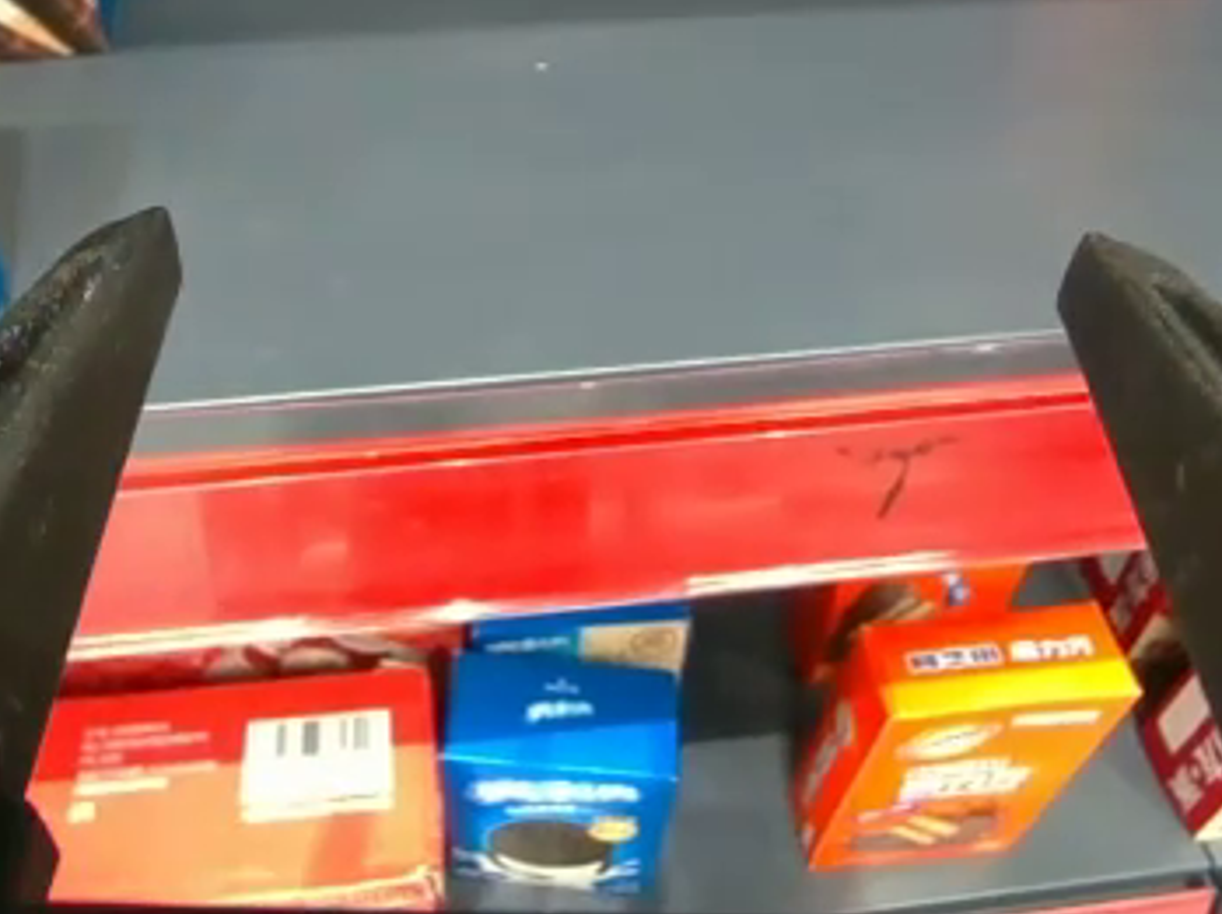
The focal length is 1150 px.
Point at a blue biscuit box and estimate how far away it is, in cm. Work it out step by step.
Position in the image: (565, 726)
Endpoints: (447, 760), (674, 783)
Size in the image = √((674 - 447)² + (783 - 760)²) = 228 px
Actual size ≈ 8.9 cm
Distance = focal length · actual size / size in the image = 1150 · 8.9 / 228 = 44.9 cm
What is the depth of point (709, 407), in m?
0.219
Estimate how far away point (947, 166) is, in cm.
26.8
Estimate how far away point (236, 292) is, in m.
0.234
